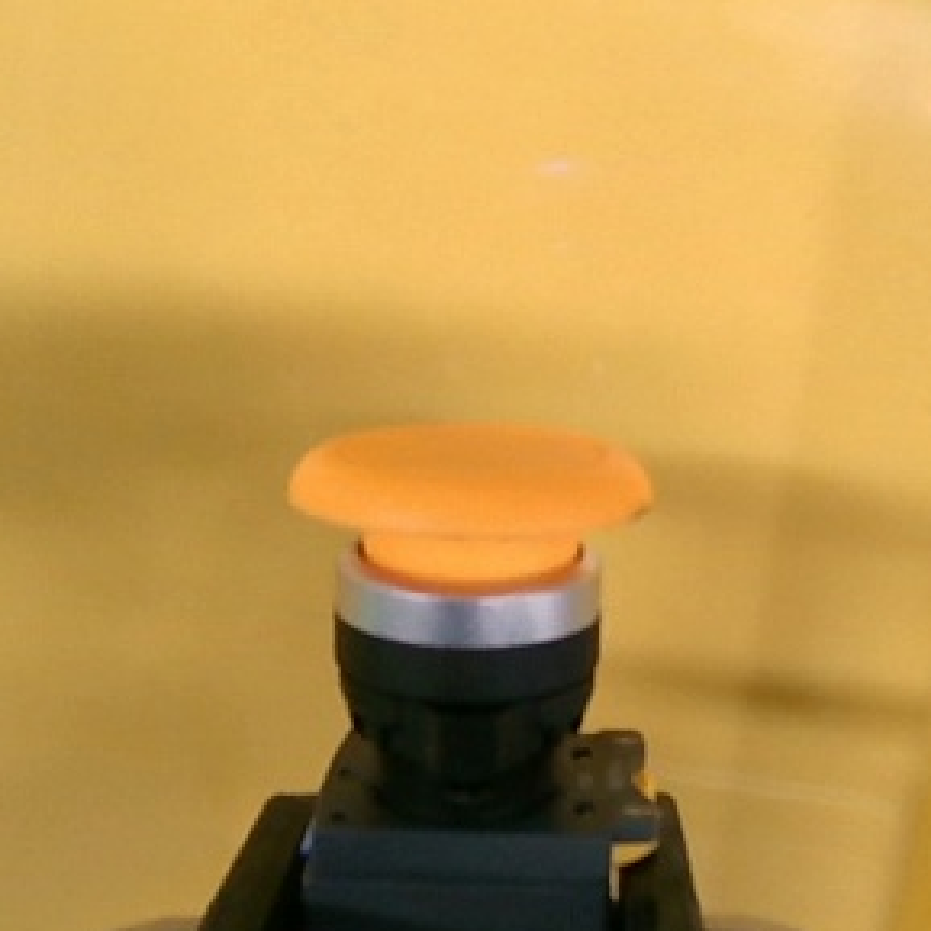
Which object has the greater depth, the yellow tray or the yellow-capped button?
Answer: The yellow tray is more distant.
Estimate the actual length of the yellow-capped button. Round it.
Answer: That's around 4 cm.
